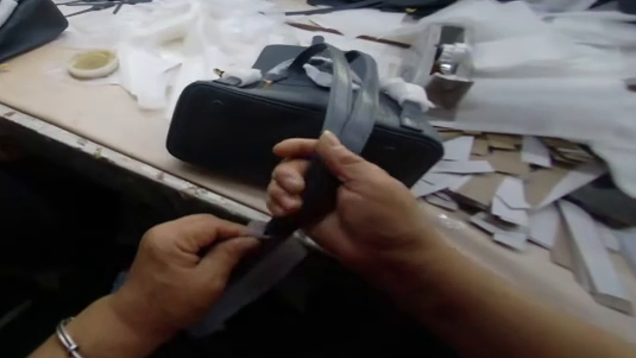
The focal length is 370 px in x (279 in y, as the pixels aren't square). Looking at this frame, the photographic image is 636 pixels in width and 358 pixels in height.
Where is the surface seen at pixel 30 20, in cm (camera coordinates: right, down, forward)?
(-49.9, -36.7, 49.5)

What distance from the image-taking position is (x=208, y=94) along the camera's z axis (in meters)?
0.39

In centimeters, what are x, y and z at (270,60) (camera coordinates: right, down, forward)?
(-6.1, -27.0, 65.8)

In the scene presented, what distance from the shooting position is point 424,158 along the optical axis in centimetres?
43.9

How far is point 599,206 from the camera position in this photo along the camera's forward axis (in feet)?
1.94

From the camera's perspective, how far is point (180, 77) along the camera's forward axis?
1.907 feet

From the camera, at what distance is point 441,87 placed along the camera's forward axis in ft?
1.93

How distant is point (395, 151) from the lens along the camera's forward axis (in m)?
0.43

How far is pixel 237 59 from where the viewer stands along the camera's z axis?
678 millimetres

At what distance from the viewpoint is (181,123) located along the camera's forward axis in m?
0.42

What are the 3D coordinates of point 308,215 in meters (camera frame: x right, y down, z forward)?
(-0.009, 0.036, 0.338)

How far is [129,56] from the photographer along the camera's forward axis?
1.825ft
